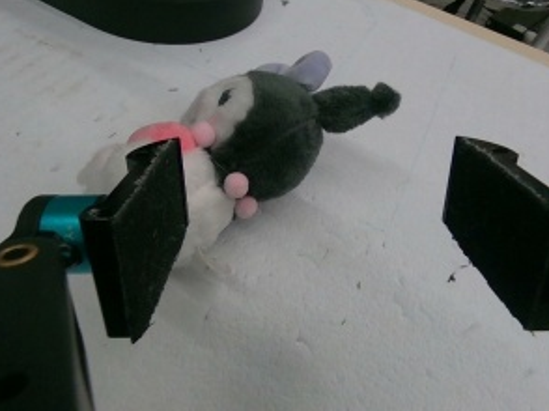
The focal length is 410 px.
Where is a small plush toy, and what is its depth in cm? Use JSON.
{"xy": [254, 122], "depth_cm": 15.6}
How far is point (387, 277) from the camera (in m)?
0.19
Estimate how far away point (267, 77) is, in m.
0.17
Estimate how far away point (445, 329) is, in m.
0.17
